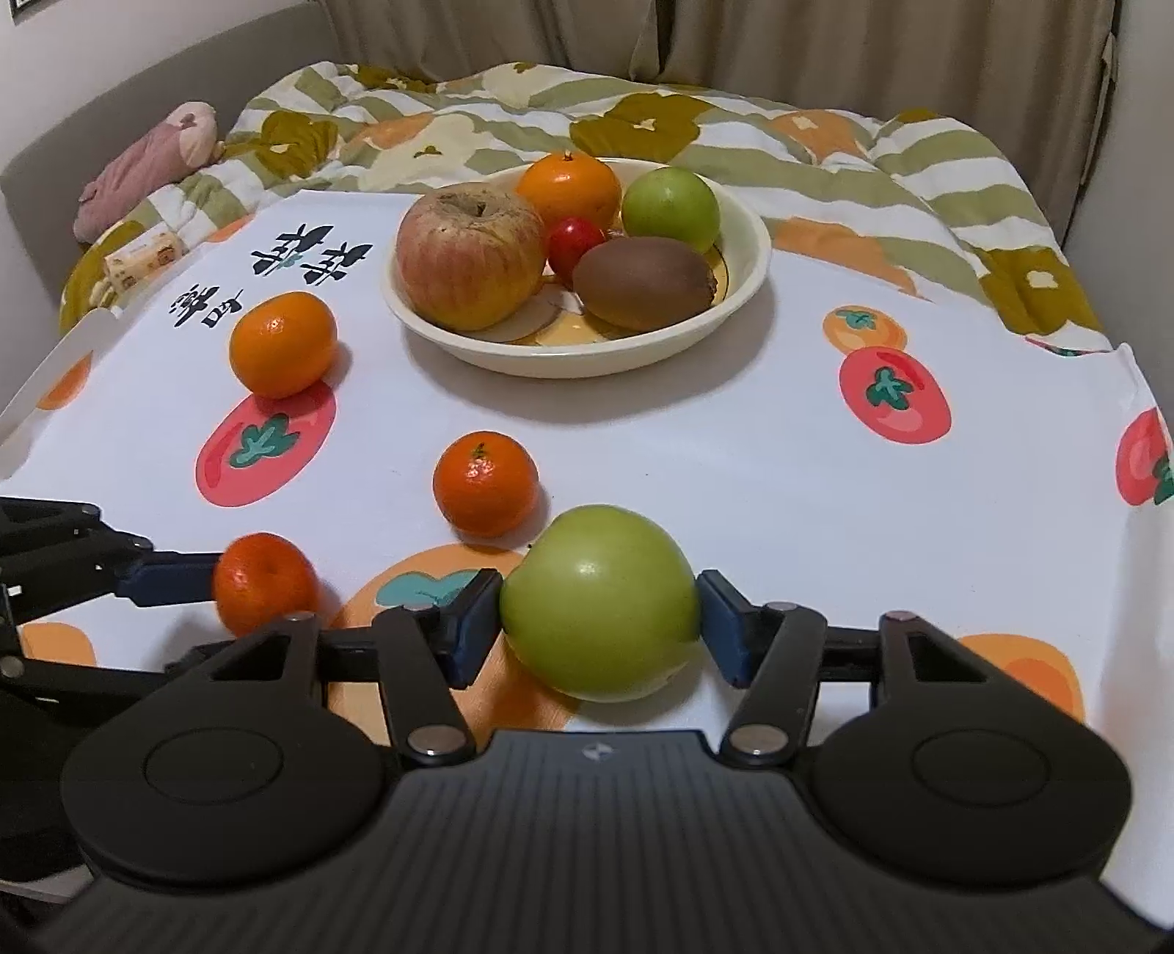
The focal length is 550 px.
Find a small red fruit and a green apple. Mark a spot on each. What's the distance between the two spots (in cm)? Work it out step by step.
Small red fruit: pixel (572, 236), depth ≈ 25.7 cm
Green apple: pixel (601, 614), depth ≈ 11.5 cm
Difference across the image ≈ 14.3 cm
Depth difference = 25.7 - 11.5 = 14.2 cm
Distance = √(difference across the image² + depth difference²) = √(14.3² + 14.2²) = 20.2 cm
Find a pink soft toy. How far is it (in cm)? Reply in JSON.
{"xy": [181, 144], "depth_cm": 75.3}
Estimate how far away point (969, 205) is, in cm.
67.7
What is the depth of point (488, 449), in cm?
18.4
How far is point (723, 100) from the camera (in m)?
0.988
